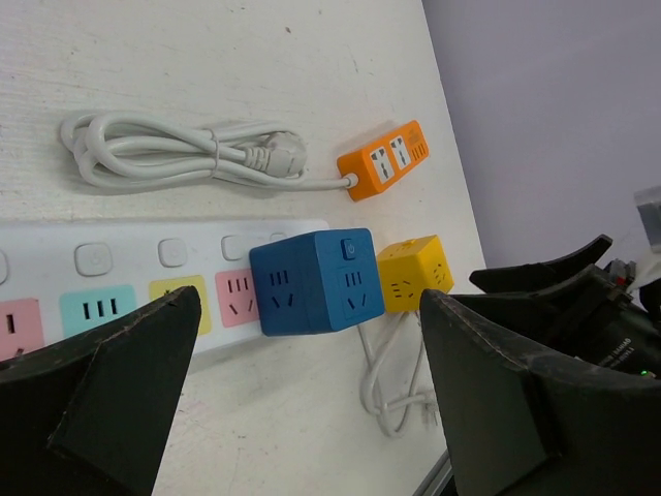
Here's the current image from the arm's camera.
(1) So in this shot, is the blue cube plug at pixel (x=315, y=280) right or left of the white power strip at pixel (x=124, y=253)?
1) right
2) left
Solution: 1
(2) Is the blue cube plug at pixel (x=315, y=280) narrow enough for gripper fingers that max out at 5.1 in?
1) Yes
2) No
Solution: 1
